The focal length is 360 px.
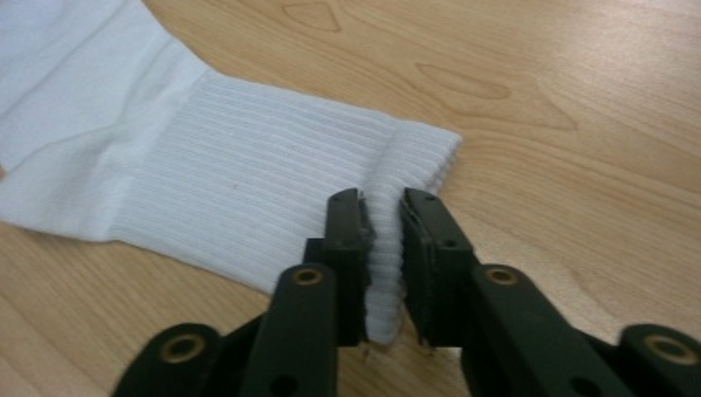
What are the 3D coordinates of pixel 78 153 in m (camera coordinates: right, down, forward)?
(-0.101, -0.017, 0.133)

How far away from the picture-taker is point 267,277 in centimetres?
11.3

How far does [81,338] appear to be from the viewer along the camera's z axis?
11.1 centimetres

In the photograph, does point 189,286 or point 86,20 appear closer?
point 189,286

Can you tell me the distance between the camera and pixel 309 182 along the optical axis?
4.90 inches

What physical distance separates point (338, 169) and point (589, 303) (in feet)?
0.277

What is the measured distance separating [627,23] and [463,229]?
11.0 centimetres

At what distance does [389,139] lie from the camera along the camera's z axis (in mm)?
109

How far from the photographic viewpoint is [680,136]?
0.393ft

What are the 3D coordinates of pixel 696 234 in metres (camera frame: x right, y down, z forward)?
(0.104, 0.011, 0.107)

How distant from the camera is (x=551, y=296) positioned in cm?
10.4

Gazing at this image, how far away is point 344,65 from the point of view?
144mm

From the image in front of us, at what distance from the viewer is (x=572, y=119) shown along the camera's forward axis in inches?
4.95

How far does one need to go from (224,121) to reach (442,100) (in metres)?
0.083

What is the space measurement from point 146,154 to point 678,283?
0.176 m

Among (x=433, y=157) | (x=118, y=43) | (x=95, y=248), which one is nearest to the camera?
(x=433, y=157)

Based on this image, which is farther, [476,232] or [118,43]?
[118,43]

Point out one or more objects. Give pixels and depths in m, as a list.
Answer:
- ribbed cuff (232, 174): 0.128 m
